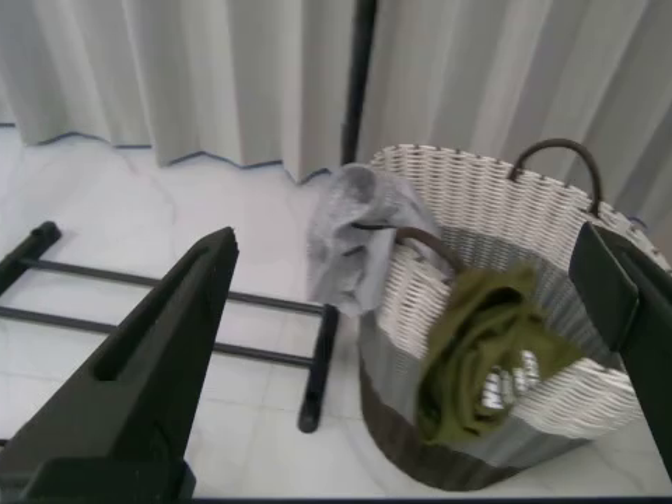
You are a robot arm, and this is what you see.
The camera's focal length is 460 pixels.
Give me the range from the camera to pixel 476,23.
~109.5 cm.

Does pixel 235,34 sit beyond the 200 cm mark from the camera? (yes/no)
No.

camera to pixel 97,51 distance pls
~127.8 cm.

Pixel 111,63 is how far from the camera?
~130.6 cm.

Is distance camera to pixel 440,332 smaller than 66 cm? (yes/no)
Yes.

